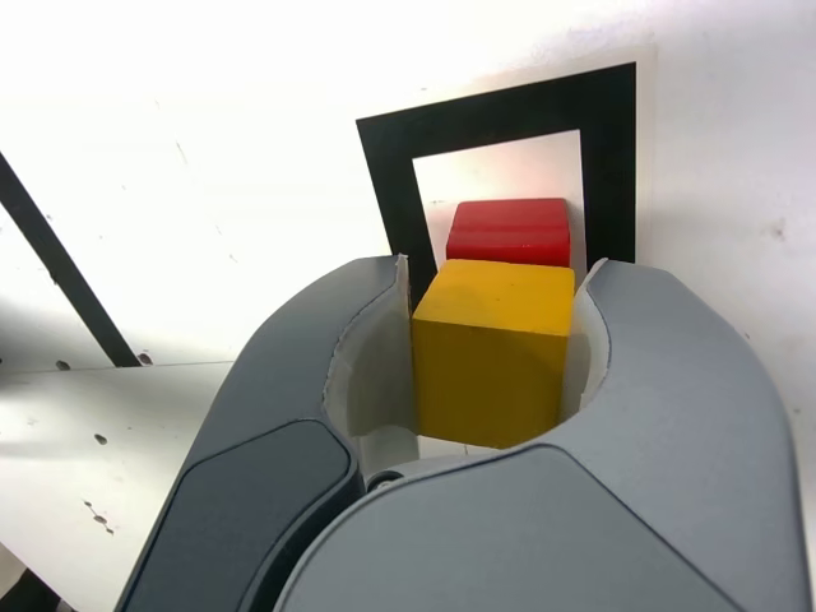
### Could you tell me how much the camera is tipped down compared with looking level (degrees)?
54

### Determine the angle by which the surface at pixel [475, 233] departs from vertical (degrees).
0

